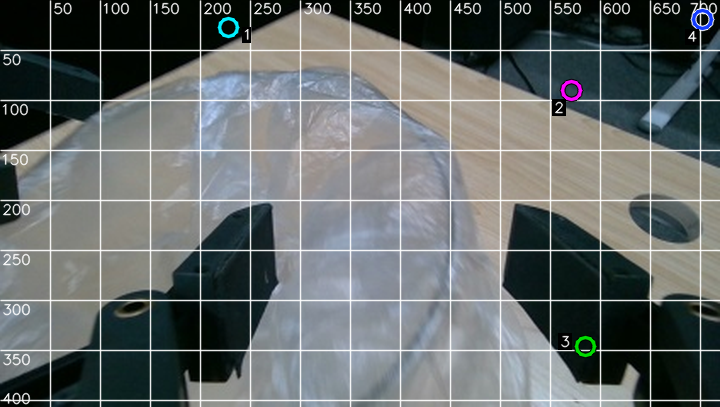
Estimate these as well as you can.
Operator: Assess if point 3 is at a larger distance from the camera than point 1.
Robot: No
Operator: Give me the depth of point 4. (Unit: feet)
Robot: ~4.5 feet
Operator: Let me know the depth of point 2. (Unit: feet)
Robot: ~4.7 feet
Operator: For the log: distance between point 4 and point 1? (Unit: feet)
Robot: ~5.5 feet
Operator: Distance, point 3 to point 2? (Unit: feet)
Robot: ~5.4 feet
